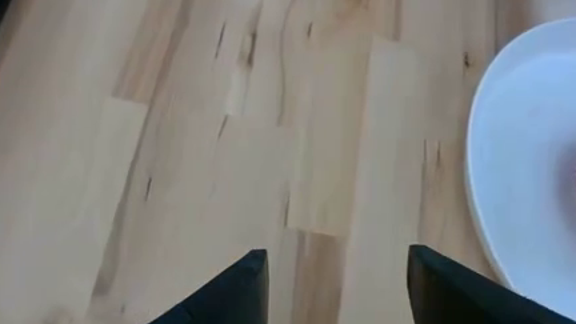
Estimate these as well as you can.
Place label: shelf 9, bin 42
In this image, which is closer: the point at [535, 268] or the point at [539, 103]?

point at [535, 268]

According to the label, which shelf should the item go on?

The item should go on shelf 9.

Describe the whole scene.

A light wooden surface made of joined planks fills most of the view. A round white dish is partly visible at the right edge, and two dark gripper fingers reach in from the bottom.

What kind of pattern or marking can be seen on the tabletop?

Wood grain with dark streaks

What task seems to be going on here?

The gripper is held open over the surface near a dish, but the exact task isn't clear.

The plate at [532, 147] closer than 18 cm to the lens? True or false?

False.

